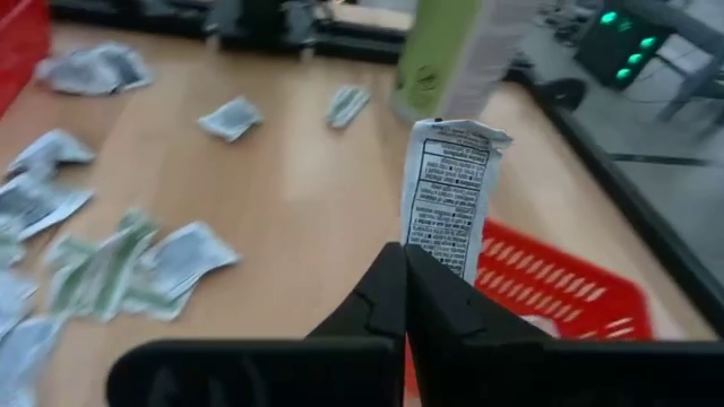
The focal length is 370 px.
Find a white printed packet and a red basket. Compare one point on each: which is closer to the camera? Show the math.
White printed packet: at (454, 146), depth ≈ 11.1 cm
Red basket: at (546, 284), depth ≈ 25.7 cm
Comparison: 11.1 < 25.7
Answer: white printed packet
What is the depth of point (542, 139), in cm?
46.4
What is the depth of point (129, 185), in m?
0.273
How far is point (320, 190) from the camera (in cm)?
31.5
